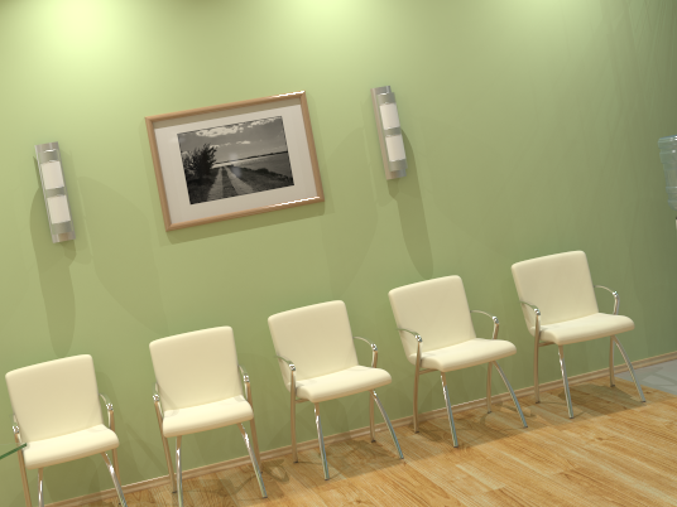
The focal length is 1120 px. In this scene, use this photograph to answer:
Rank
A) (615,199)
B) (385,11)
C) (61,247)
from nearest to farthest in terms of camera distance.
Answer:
(61,247) → (385,11) → (615,199)

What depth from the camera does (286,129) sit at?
6.85 metres

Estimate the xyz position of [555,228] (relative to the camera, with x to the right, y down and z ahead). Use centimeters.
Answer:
(141, -16, 734)

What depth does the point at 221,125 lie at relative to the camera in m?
6.75

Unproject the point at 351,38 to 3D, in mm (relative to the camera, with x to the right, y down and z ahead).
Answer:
(83, -1347, 6936)

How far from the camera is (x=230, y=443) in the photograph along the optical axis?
270 inches

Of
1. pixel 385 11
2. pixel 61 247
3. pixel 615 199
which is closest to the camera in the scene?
pixel 61 247

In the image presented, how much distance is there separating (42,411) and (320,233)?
1.95 meters

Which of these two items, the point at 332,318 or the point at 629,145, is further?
the point at 629,145

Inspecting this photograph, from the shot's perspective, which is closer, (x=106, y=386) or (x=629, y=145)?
(x=106, y=386)

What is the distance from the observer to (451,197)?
715 cm

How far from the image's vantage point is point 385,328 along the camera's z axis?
7076mm

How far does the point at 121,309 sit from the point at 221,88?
145 centimetres

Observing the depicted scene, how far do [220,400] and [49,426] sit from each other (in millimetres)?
966

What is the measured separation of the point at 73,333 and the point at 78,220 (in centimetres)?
67

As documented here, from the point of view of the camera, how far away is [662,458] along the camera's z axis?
5.62 m

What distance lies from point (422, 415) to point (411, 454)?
0.71 meters

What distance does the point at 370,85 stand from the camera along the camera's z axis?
275 inches

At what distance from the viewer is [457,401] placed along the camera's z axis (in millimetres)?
7216

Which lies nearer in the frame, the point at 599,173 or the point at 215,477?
the point at 215,477

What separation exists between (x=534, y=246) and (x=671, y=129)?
126 centimetres

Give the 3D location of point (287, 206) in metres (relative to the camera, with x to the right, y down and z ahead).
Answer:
(-0.31, -0.29, 6.85)

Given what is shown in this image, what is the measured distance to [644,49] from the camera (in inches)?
293
